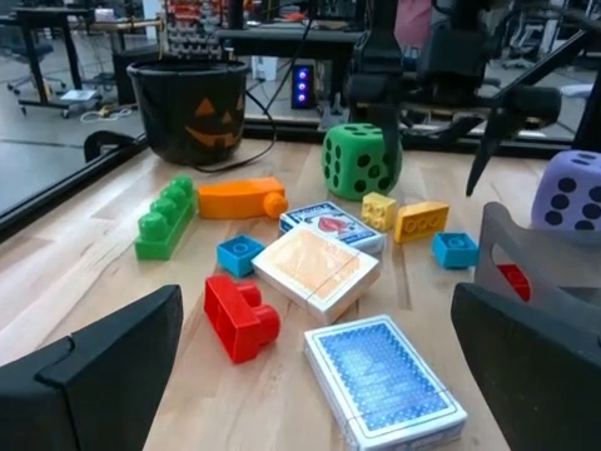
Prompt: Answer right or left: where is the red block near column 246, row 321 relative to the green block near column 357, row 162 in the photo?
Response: Left.

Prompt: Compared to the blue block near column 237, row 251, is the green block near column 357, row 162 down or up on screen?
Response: Up.

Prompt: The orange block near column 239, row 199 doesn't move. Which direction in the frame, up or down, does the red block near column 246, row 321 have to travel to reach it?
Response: Up.

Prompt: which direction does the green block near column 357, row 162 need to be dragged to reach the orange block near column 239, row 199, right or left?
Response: Left.

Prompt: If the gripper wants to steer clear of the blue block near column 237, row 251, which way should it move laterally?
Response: Right.

